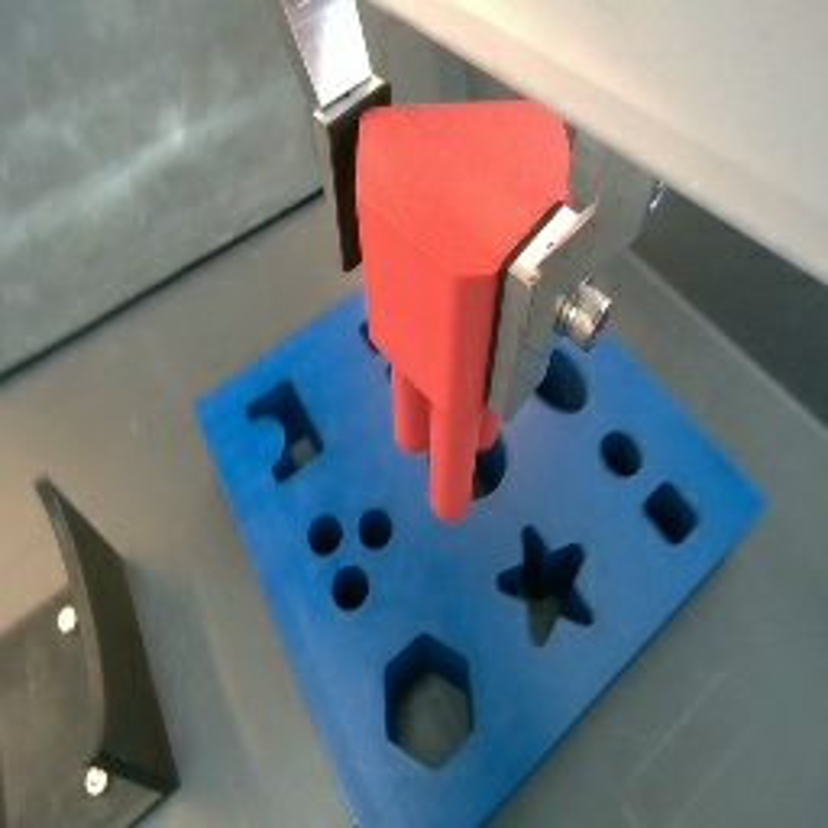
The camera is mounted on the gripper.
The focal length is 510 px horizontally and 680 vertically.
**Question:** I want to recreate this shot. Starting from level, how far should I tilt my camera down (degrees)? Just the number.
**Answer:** 54

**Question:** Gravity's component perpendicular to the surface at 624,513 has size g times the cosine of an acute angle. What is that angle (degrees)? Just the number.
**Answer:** 1

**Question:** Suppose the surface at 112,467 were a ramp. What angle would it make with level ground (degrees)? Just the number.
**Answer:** 0

